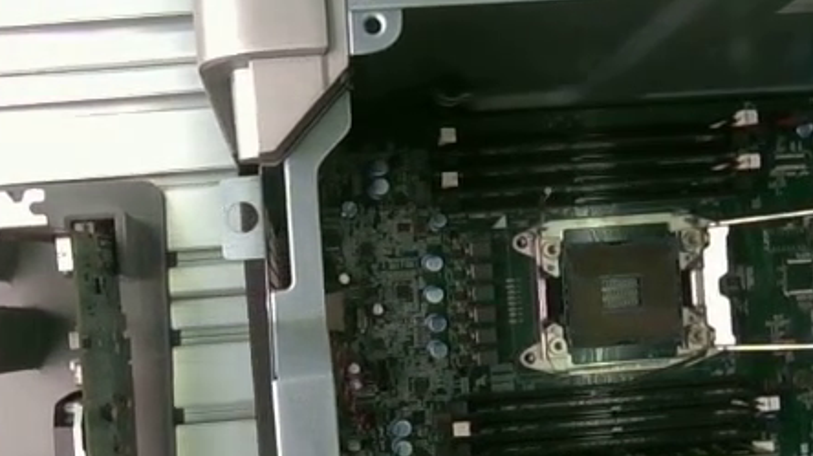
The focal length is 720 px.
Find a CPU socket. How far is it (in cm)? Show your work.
Location: (614, 277)
Edge pixels: (536, 297), (701, 288)
Apparent span = √((701 - 536)² + (297 - 288)²) = 165 px
Physical span ≈ 8.0 cm
Distance from the camera = focal length · physical span / apparent span = 720 · 8.0 / 165 = 34.9 cm
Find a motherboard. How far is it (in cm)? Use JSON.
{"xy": [614, 326], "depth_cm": 34.8}
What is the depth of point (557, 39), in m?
0.24
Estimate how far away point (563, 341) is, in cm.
34.4
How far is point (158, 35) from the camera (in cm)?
36.2
